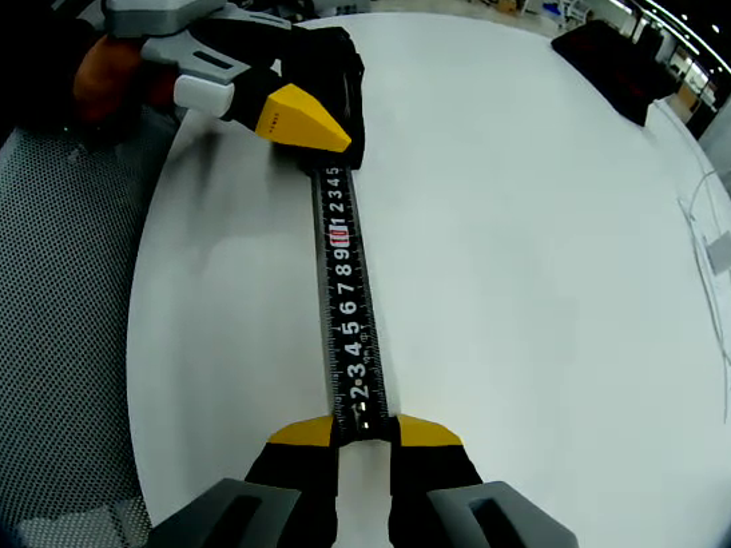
Q1. Find the depth of pixel (x=499, y=330). I need it in millimeters.
A1. 138 millimeters

Q2. From the camera's point of view, is pixel (x=453, y=386) or pixel (x=198, y=227) farther away?
A2. pixel (x=198, y=227)

Q3. I want to know how far pixel (x=157, y=135) is from the camera. I need it in millimeters.
A3. 208 millimeters

